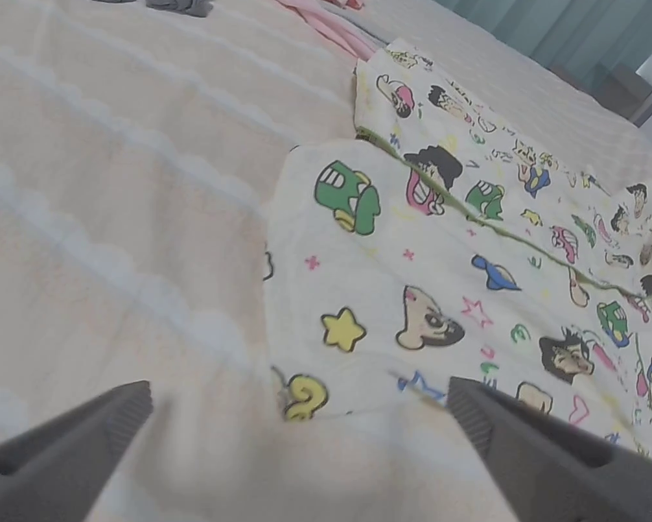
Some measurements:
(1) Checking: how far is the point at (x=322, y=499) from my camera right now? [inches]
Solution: 4.9 in
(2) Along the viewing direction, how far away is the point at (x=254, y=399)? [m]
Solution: 0.132 m
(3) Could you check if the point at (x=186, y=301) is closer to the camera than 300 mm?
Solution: Yes
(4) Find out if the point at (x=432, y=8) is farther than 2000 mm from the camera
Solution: No
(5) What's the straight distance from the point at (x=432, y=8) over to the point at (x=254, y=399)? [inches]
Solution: 44.5 in
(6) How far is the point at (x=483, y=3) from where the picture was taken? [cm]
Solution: 112.8 cm
